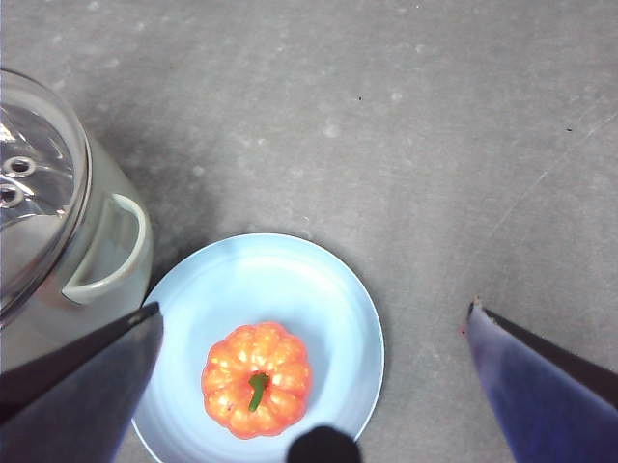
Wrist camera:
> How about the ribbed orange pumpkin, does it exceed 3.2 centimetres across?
Yes
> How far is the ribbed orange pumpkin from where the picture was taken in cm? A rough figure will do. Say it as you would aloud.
Thirty centimetres
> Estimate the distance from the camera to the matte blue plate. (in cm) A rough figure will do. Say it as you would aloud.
Thirty-eight centimetres
